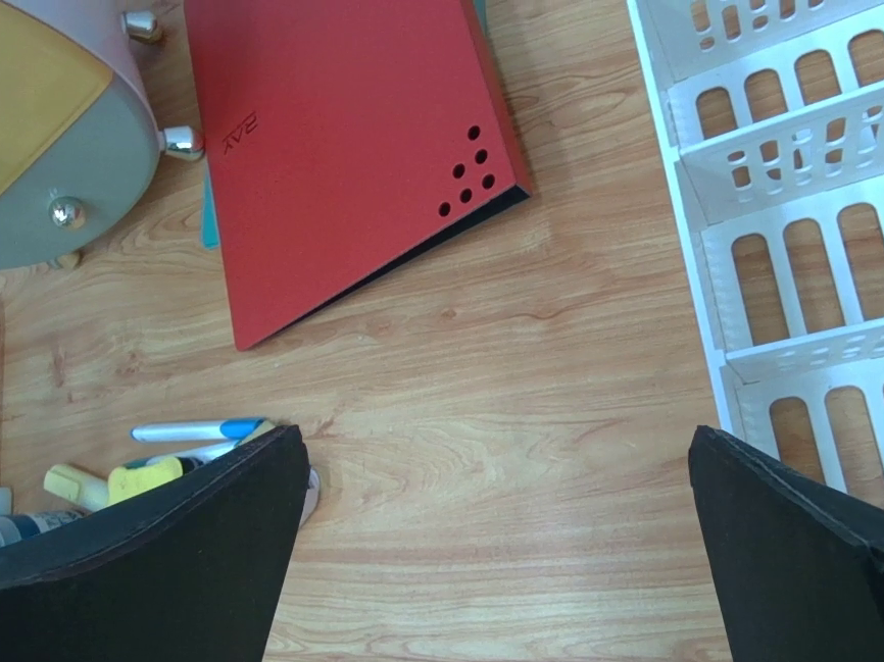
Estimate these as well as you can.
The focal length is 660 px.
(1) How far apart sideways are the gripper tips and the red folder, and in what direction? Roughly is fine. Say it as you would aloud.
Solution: Three inches to the left.
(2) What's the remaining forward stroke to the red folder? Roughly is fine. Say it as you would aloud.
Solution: Ten inches.
